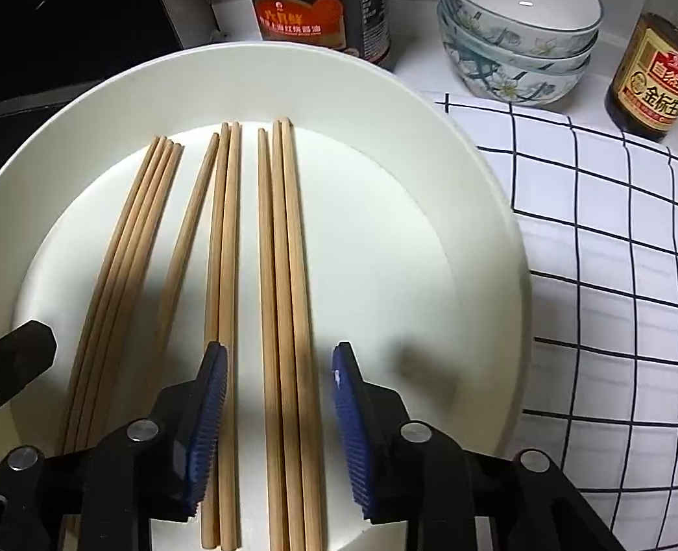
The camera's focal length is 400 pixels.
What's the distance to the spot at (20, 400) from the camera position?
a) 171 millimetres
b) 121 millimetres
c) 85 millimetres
a
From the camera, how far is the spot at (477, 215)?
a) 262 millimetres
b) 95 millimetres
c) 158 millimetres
c
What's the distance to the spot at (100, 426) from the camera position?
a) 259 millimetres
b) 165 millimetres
b
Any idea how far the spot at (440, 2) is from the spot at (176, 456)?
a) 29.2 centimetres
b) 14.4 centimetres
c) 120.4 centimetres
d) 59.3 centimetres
a
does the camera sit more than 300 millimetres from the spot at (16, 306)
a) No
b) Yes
a
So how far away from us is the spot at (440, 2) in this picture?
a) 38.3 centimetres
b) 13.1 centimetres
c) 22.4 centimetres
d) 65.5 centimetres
c
